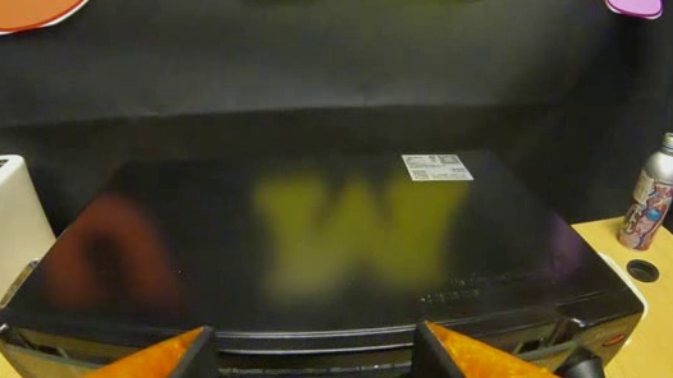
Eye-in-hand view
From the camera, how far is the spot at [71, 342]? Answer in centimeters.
12.9 centimeters
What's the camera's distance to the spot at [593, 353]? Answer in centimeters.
16.1 centimeters
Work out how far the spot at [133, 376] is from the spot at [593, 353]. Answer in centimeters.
20.0 centimeters
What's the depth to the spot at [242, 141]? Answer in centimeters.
50.1 centimeters
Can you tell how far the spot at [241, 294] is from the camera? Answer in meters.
0.164 meters
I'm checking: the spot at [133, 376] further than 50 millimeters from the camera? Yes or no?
Yes
